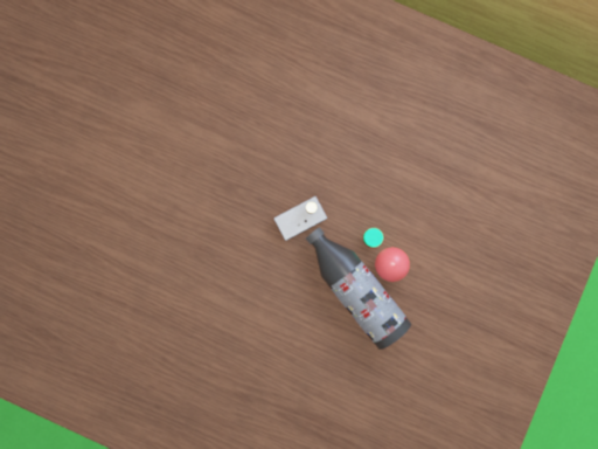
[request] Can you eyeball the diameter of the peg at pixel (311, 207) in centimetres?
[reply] ~1.6 centimeters
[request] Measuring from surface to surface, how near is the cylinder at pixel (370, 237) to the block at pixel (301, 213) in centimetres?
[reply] ~6.9 centimeters
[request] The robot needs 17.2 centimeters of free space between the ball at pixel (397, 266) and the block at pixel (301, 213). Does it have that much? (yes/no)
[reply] no
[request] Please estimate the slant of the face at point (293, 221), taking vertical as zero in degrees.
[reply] ~88 deg
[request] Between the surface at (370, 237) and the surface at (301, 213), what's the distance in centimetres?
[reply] ~12.3 centimeters
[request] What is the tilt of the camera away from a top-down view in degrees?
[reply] ~4 deg
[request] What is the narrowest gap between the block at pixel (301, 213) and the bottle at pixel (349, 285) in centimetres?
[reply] ~0.8 centimeters
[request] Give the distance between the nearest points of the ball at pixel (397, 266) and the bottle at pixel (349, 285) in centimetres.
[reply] ~0.9 centimeters
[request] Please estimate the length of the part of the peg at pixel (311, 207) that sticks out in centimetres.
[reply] ~2.6 centimeters
